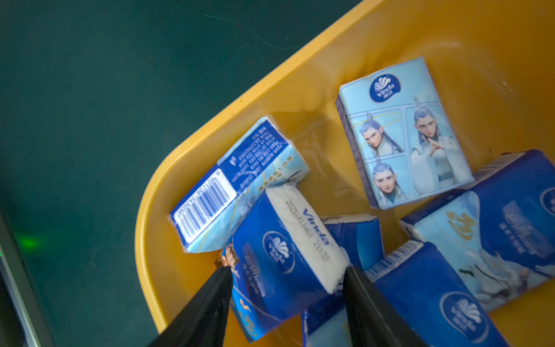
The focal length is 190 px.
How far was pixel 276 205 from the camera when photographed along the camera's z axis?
94 mm

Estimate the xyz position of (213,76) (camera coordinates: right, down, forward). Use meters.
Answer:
(-0.061, -0.081, 0.178)

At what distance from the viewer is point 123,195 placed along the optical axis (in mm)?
183

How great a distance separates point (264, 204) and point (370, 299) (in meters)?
0.056

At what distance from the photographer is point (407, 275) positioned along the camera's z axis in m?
0.090

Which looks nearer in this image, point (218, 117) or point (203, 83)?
point (218, 117)

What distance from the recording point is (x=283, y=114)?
12.0cm

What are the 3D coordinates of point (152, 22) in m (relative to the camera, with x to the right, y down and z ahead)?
(-0.128, -0.140, 0.195)

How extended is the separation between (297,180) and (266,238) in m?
0.041

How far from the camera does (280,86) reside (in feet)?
0.323

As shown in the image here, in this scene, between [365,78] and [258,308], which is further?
[365,78]

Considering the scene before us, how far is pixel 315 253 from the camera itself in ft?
0.281

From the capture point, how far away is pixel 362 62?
12.1 centimetres

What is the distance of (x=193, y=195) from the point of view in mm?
106

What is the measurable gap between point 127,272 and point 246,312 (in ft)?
0.467

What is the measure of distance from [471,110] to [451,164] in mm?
56

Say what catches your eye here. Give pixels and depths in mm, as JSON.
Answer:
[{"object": "dark blue tissue packet", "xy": [279, 264], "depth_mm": 91}, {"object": "yellow-orange plastic tub", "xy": [153, 255], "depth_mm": 98}]
